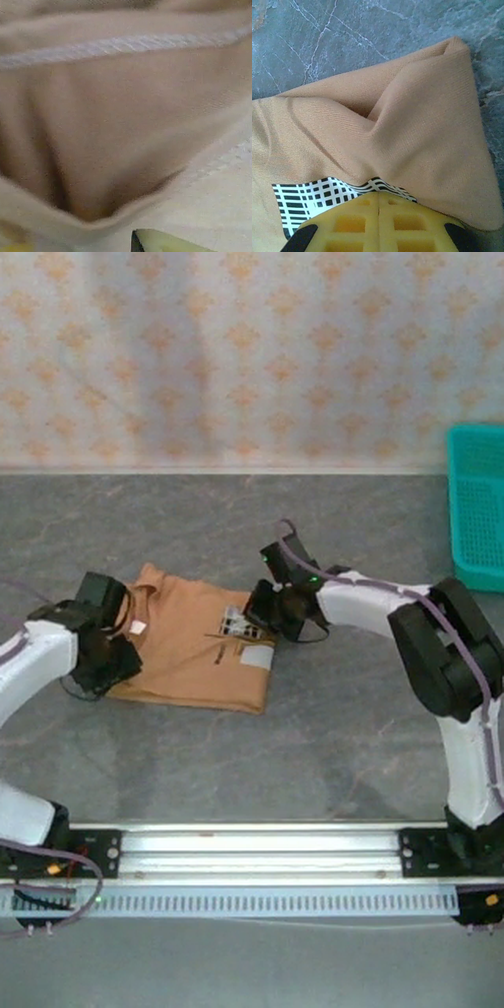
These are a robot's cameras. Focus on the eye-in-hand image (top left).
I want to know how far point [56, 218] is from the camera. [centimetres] 11.3 centimetres
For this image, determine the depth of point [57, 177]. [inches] 4.6 inches
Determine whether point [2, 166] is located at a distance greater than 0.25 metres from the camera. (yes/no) No
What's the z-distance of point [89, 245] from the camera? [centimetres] 12.2 centimetres
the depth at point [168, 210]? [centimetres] 12.6 centimetres
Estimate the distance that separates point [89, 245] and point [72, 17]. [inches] 2.6 inches
